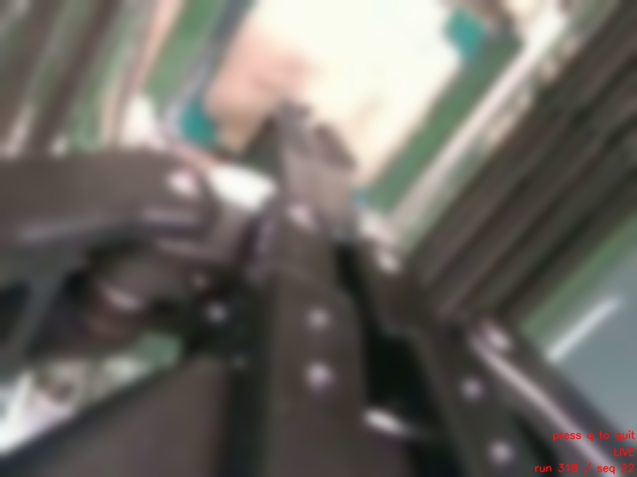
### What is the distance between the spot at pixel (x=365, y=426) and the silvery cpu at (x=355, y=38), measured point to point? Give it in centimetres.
9.6 centimetres

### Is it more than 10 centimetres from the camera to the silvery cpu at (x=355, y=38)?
yep

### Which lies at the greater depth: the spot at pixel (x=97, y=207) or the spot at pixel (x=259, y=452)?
the spot at pixel (x=97, y=207)

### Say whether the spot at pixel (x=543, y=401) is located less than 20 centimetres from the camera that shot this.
yep

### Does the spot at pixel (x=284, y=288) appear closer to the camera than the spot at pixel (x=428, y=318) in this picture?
yep

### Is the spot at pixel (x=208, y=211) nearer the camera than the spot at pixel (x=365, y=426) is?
nope

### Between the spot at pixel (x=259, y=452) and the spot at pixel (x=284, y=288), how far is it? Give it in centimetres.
2.9 centimetres

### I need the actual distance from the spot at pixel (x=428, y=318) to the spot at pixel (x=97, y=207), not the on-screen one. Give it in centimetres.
5.1 centimetres

